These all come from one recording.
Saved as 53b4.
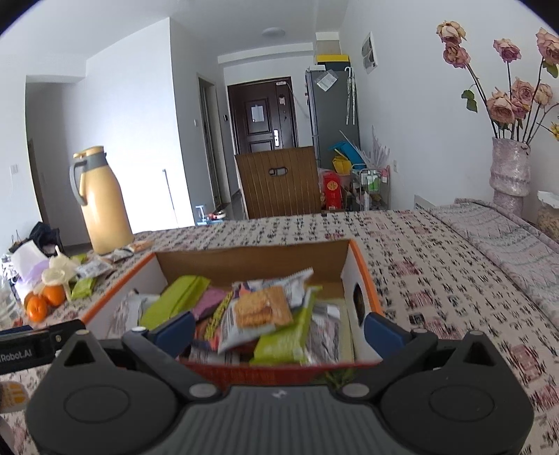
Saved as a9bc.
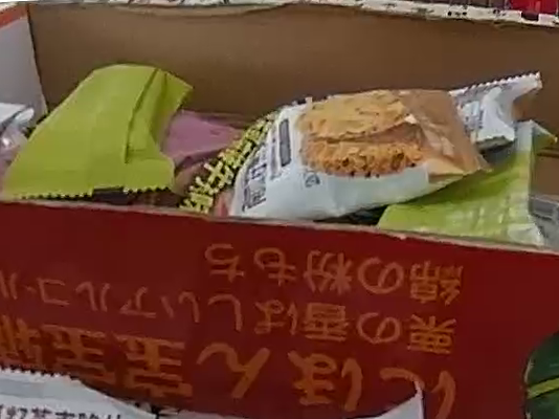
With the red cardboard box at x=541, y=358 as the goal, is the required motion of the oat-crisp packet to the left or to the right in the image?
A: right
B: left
A
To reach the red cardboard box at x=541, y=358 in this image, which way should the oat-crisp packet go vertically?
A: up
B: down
B
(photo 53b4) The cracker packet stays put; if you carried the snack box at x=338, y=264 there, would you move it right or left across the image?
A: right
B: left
B
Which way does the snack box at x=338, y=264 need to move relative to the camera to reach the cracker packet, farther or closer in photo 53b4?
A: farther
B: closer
B
